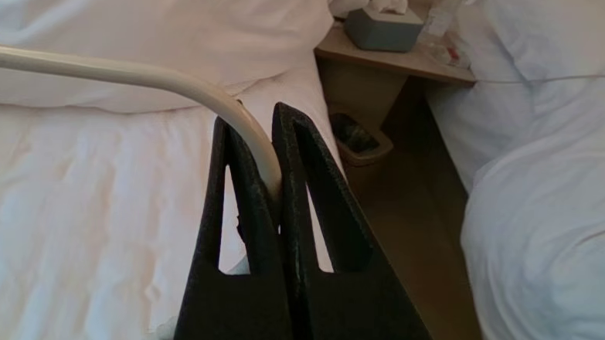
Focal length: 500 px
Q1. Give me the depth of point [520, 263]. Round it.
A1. 35 inches

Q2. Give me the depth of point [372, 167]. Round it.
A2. 55 inches

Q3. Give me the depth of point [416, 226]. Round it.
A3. 63 inches

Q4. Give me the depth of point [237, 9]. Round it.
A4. 30 inches

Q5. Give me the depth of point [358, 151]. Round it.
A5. 56 inches

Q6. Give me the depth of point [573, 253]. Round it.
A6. 33 inches

